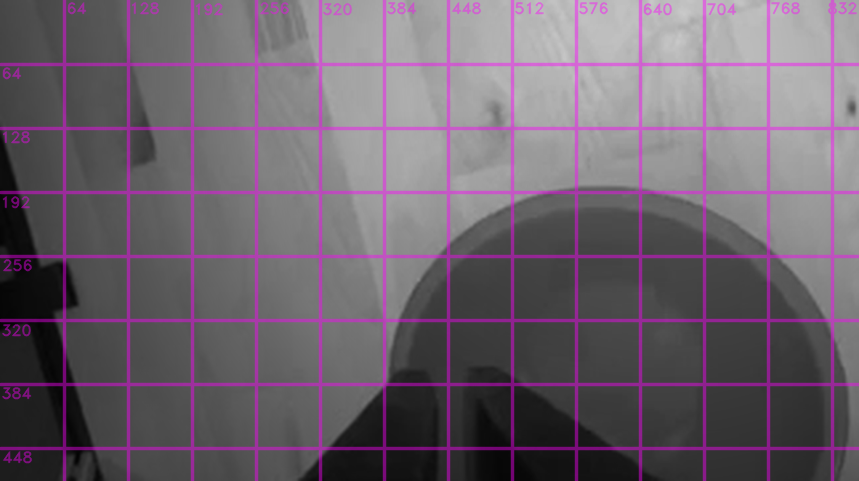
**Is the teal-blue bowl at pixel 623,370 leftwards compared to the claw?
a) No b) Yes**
a)

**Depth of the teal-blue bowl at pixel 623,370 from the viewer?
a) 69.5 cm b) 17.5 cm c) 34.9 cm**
c)

